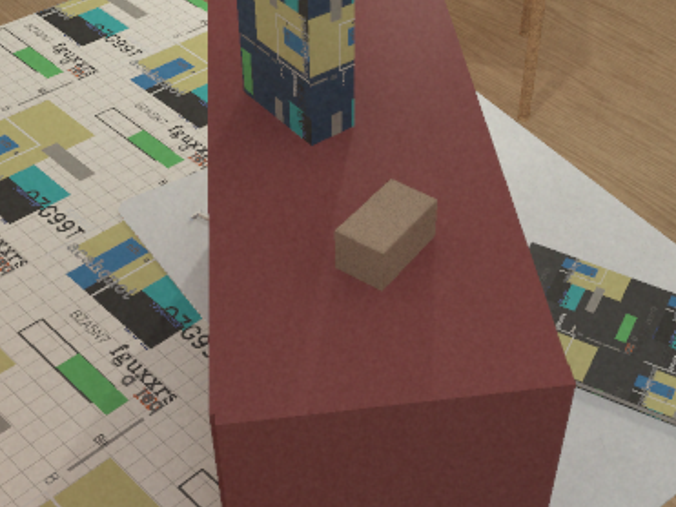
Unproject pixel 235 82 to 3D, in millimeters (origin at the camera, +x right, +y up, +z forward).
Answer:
(-79, 133, 812)

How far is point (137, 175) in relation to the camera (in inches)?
45.02

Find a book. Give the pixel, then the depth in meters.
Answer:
(636, 340), 0.946 meters

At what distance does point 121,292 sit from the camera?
1019 millimetres

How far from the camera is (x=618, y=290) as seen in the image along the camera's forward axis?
992mm

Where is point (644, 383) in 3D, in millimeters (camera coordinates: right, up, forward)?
(276, -119, 909)

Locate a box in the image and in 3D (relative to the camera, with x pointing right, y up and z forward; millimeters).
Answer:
(385, 234), at (29, 12, 636)

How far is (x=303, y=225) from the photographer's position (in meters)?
0.693

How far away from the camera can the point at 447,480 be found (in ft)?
2.108

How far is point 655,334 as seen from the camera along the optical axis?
37.41 inches

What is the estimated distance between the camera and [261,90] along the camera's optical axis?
30.61 inches

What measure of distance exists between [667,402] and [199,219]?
1.653 feet

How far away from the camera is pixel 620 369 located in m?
0.921

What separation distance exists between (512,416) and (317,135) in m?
0.261
